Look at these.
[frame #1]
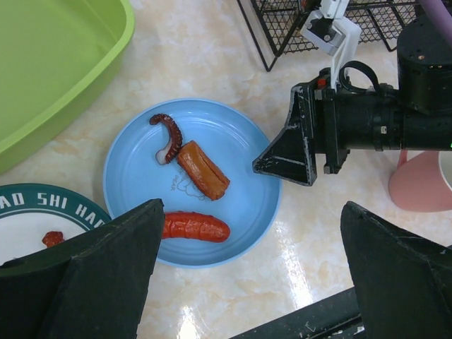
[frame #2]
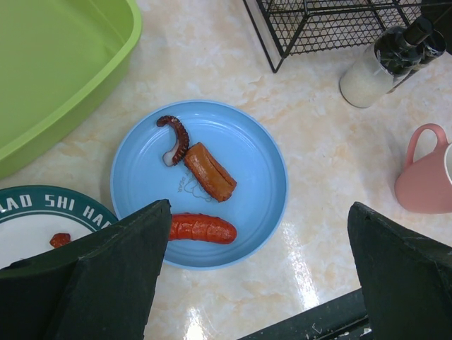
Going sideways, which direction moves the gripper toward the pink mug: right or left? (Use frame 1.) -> right
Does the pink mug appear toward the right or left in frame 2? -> right
